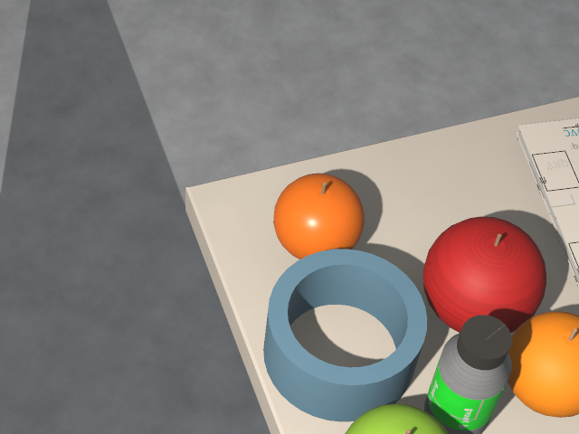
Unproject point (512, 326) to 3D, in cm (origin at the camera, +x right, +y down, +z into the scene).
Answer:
(14.3, 7.1, 78.7)

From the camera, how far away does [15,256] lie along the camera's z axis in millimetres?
1787

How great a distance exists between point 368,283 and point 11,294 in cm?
104.7

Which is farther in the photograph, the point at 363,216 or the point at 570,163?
the point at 570,163

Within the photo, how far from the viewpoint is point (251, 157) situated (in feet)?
6.33

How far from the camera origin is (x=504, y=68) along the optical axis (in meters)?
2.09

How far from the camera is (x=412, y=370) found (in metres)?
0.77

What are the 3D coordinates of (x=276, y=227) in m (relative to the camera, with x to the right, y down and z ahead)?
(-0.009, 0.007, 0.828)

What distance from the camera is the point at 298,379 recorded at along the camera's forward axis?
0.76m

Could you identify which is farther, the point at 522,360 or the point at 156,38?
the point at 156,38

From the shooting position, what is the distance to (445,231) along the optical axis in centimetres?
80.4

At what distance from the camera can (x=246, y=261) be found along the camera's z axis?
0.85m

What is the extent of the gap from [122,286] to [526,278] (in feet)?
3.51

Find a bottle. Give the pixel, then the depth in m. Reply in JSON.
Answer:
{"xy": [470, 376], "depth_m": 0.721}

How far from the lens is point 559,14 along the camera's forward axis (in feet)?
7.15

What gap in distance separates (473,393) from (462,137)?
0.26m

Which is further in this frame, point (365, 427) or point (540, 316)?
point (540, 316)

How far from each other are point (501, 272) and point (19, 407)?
102.7 centimetres
